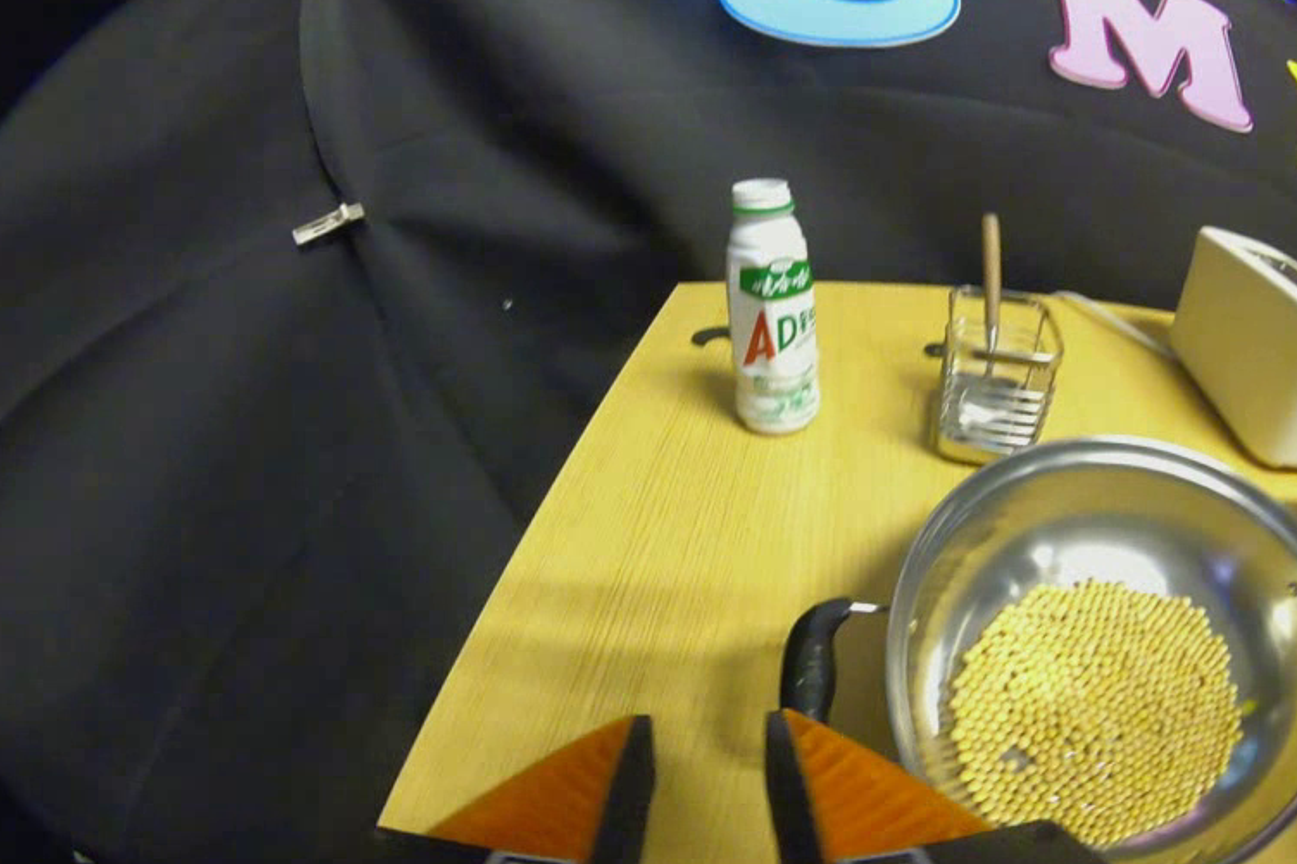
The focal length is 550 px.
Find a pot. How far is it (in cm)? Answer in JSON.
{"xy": [1128, 647], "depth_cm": 21.6}
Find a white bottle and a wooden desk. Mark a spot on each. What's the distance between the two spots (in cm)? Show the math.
White bottle: pixel (771, 306), depth ≈ 31.8 cm
Wooden desk: pixel (671, 530), depth ≈ 32.1 cm
Gap across the image ≈ 16.4 cm
Depth gap = 32.1 − 31.8 = 0.3 cm
Distance = √(gap across the image² + depth gap²) = √(16.4² + 0.3²) = 16.4 cm
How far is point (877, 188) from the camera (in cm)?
54.8
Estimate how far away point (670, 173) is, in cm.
55.3
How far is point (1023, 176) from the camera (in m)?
0.49
